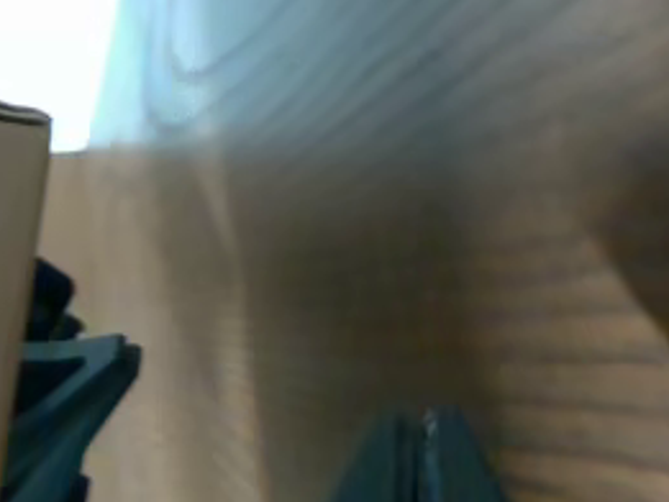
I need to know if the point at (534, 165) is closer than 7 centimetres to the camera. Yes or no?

No

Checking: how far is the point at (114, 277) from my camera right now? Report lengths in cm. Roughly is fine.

73 centimetres

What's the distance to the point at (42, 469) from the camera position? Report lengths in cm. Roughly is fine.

31 centimetres

